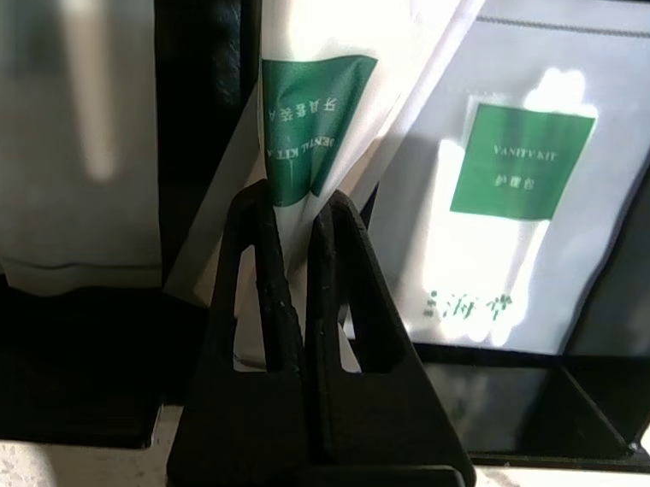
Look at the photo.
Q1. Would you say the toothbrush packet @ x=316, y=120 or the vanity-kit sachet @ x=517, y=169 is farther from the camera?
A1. My answer is the vanity-kit sachet.

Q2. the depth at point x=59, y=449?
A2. Approximately 18.7 centimetres.

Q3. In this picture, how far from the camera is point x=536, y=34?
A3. Point x=536, y=34 sits about 13.2 centimetres away.

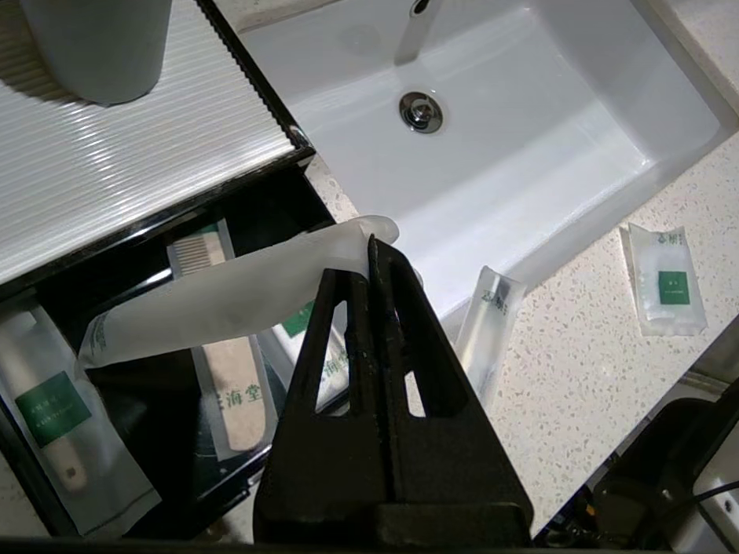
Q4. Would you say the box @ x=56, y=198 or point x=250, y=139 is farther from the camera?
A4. My answer is point x=250, y=139.

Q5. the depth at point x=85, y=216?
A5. Approximately 24.4 centimetres.

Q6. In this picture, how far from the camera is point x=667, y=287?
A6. Point x=667, y=287 sits about 45.1 centimetres away.

